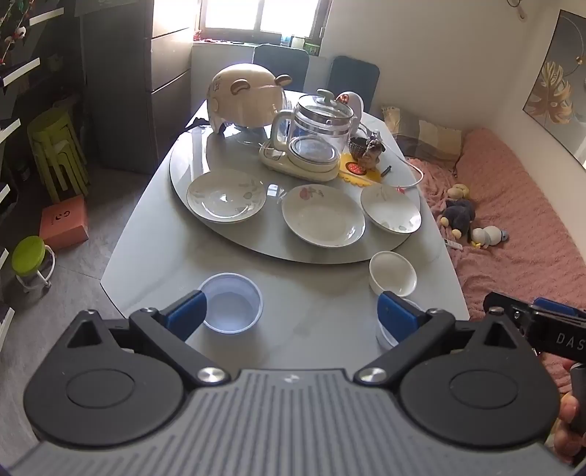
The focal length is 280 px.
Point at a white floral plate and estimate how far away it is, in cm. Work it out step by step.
Location: (222, 195)
Edge pixels: (186, 195), (266, 195)
Size in pixels = 266 - 186 = 80 px
True size ≈ 18.8 cm
Depth = focal length * true size / size in pixels = 280 * 18.8 / 80 = 65.8 cm
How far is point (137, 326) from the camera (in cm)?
8.1
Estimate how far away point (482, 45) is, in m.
1.29
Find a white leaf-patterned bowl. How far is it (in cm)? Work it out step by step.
Location: (391, 210)
Edge pixels: (362, 189), (417, 229)
Size in pixels = sqrt((417 - 362)^2 + (229 - 189)^2) = 68 px
True size ≈ 18.4 cm
Depth = focal length * true size / size in pixels = 280 * 18.4 / 68 = 75.8 cm
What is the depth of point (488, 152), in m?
1.59
